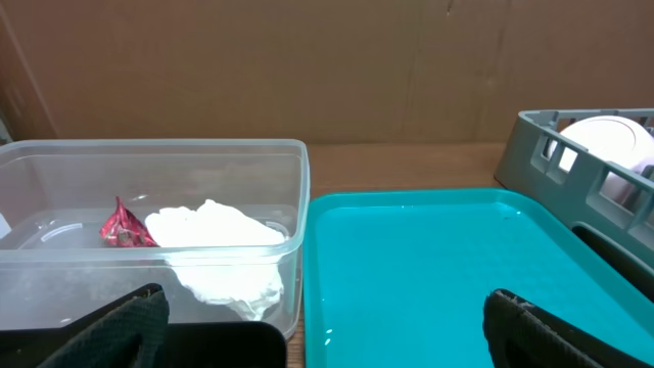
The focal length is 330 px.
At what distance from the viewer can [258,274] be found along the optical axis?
24.3 centimetres

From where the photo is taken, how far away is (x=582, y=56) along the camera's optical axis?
57.2 cm

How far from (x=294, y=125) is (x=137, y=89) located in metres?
0.28

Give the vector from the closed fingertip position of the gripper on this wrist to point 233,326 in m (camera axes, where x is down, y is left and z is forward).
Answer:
(0.065, 0.065, 0.135)

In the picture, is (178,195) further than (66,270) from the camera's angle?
Yes

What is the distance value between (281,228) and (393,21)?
37.5cm

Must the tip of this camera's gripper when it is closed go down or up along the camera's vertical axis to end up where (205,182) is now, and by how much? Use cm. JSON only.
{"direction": "up", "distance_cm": 3.7}

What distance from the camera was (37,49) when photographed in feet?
1.74

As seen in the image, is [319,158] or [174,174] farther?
[319,158]

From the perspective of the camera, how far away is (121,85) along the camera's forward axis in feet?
1.84

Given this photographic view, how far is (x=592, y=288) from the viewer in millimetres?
320

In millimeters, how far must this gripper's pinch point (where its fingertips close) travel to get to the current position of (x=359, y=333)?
202

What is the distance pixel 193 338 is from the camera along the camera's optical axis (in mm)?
234

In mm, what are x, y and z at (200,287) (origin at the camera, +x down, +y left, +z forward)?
(74, 92, 238)

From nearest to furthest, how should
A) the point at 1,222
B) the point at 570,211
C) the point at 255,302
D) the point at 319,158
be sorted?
the point at 255,302 < the point at 1,222 < the point at 570,211 < the point at 319,158

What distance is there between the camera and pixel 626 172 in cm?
32.0

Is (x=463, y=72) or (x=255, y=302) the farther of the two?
(x=463, y=72)

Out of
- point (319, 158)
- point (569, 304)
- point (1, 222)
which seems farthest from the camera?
point (319, 158)

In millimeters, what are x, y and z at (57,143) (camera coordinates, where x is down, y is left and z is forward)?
(-44, 287, 347)

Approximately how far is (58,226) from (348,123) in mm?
450

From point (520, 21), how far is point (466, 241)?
39.8 cm

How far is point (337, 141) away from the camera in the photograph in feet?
2.07

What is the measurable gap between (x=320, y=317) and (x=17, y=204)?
13.16 inches

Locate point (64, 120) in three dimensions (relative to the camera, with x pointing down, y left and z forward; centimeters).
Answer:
(-11.7, 47.3, 58.8)

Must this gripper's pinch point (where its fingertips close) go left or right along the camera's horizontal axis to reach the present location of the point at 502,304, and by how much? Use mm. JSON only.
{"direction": "right", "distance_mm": 47}

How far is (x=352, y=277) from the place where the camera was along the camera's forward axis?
0.33 metres

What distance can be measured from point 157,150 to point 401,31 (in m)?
0.41
